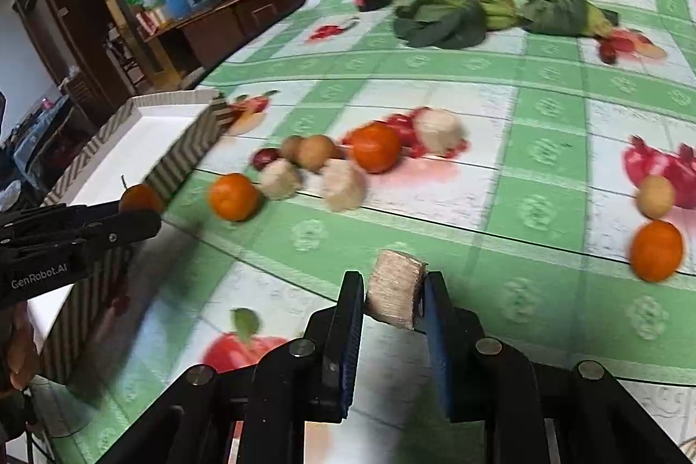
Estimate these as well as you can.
Prompt: If the robot finishes with the beige rough chunk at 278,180 and moves on to the yellowish fruit at 656,195, is its sideways motion in the image to the left or right?
Response: Right.

Prompt: If a cloth were dragged sideways across the view toward the right, which would be the final one it met, the yellowish fruit at 656,195 or the beige rough chunk?
Response: The yellowish fruit.

Prompt: Suppose someone insists the yellowish fruit at 656,195 is not farther from the camera than the beige rough chunk. Are they right or wrong?
Response: Right.

Prompt: If the robot kept only the left half of the image, would the part of the tray at 157,138 still be visible?
Response: Yes.

